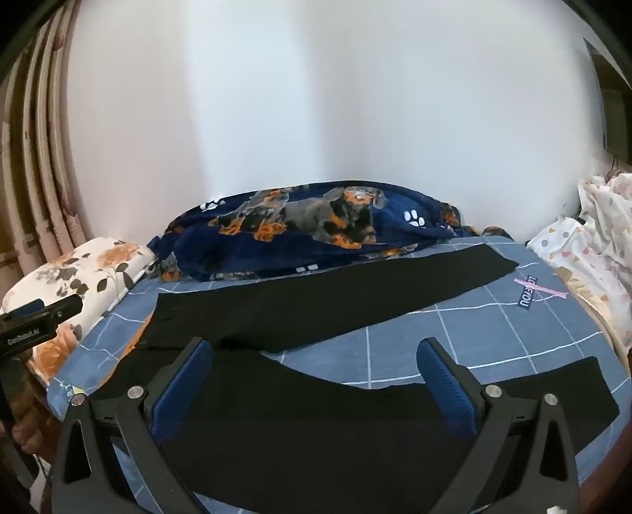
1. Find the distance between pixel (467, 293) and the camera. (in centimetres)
About 42.0 centimeters
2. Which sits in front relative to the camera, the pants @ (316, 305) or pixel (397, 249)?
The pants @ (316, 305)
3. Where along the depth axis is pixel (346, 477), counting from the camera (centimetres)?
About 17.6 centimeters
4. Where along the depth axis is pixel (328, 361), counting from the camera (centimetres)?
About 34.4 centimeters
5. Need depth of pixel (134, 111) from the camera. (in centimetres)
About 56.3 centimeters
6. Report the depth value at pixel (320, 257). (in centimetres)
About 58.9 centimeters
